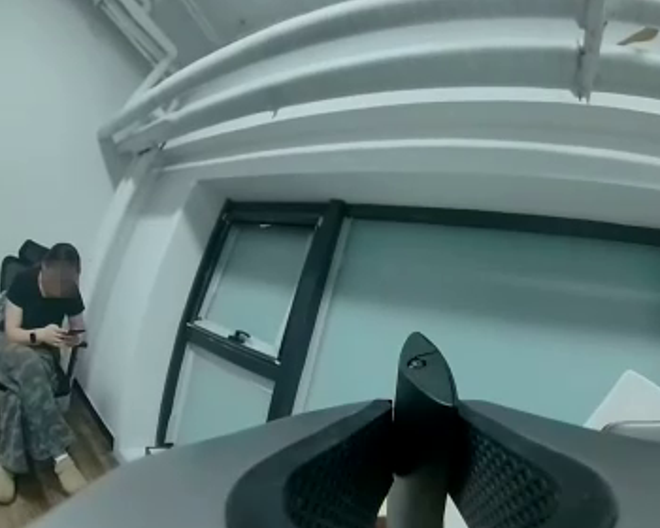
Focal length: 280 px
At what distance from the camera does the spot at pixel x=191, y=395 appear?
1.77 m
For this image, determine the depth of the spot at pixel x=276, y=304.
1.59 m
Determine whether the spot at pixel x=415, y=102 is positioned at a distance of less than 0.5 m from the camera. Answer yes or no.
No
Need depth of the spot at pixel x=504, y=383 from the camera.
0.89 m
Does the gap between the lens and the spot at pixel x=349, y=115 exceed 2 m? Answer yes or no.
No
Please compare the spot at pixel x=387, y=214 and the spot at pixel x=274, y=197 and say which is nearer to the camera.
The spot at pixel x=387, y=214
